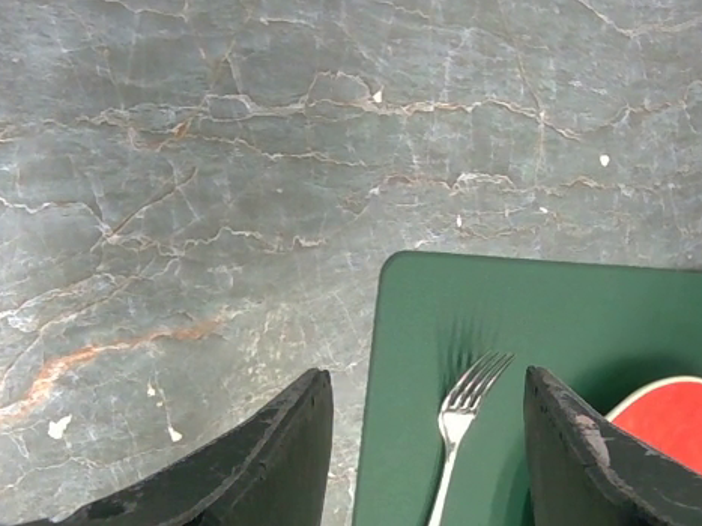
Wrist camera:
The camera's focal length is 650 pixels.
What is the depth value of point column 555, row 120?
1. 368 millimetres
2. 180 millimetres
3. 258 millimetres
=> 1.
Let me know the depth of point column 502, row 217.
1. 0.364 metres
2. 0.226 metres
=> 1.
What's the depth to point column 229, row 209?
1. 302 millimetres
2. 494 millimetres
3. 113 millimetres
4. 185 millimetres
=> 1.
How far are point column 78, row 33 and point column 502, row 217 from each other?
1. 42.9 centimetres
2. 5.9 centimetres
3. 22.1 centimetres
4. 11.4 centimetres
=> 3.
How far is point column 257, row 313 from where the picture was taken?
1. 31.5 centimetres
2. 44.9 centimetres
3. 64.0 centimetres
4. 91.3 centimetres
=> 1.
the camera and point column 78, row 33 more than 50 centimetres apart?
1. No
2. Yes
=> 1.
